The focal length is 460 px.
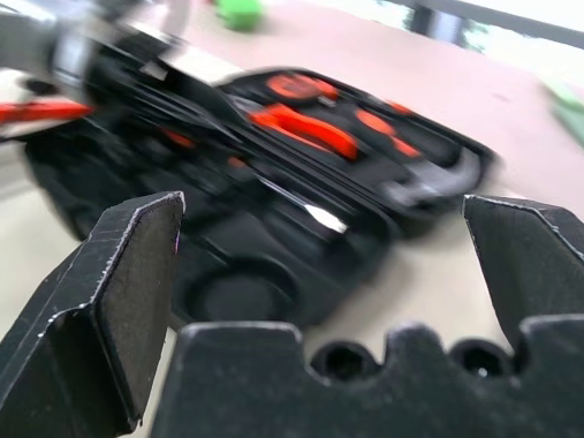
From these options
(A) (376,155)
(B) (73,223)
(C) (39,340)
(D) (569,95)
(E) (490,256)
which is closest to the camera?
(C) (39,340)

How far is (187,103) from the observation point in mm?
317

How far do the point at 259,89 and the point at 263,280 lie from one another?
243 millimetres

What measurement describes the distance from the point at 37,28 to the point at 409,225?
10.75 inches

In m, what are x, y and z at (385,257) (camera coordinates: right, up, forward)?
(0.056, -0.023, 0.275)

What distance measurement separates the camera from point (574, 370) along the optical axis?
0.045 metres

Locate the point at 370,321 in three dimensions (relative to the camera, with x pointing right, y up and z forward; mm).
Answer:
(42, -54, 244)

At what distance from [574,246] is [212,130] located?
28.4 centimetres

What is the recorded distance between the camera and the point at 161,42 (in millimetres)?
304

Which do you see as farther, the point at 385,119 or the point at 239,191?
the point at 385,119

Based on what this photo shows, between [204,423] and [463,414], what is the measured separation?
2.3 cm

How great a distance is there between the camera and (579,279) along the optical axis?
6.5 cm

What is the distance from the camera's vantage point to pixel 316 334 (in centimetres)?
23.4

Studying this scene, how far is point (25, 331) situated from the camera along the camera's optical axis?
5.8 centimetres

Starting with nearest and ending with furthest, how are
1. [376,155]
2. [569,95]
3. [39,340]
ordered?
[39,340] < [376,155] < [569,95]

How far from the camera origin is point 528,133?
18.41 inches

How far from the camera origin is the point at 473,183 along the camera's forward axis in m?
0.344

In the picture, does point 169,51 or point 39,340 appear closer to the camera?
point 39,340

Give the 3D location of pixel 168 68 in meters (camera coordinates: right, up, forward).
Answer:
(-0.085, 0.104, 0.306)

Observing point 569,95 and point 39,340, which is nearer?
point 39,340

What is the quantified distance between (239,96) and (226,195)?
15.3 cm

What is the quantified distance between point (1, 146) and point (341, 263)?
0.925 ft

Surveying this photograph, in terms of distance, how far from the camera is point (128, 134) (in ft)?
1.084
